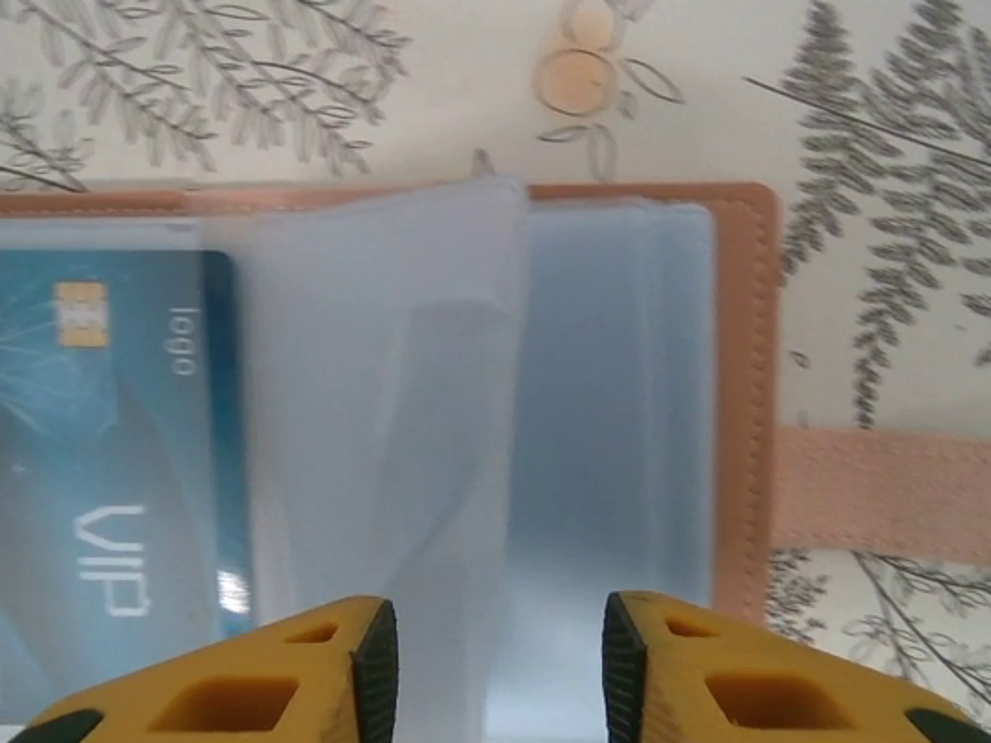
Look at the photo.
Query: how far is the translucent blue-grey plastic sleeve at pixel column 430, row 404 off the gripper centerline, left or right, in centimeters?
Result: It's 1 centimeter to the left.
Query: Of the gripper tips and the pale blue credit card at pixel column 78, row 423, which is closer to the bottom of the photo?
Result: The gripper tips are closer to the bottom edge than the pale blue credit card at pixel column 78, row 423.
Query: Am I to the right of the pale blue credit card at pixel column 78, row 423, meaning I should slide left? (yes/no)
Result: Yes
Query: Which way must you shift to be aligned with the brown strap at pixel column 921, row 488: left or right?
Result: The brown strap at pixel column 921, row 488? right.
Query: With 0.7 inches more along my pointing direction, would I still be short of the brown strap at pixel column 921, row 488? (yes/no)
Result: Yes
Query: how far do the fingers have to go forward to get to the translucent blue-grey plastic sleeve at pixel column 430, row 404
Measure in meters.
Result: Something like 0.04 meters.
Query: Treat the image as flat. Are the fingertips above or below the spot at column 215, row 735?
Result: In the image, the fingertips are above the spot at column 215, row 735.
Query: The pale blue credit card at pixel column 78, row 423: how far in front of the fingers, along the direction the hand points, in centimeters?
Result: Still 4 centimeters.
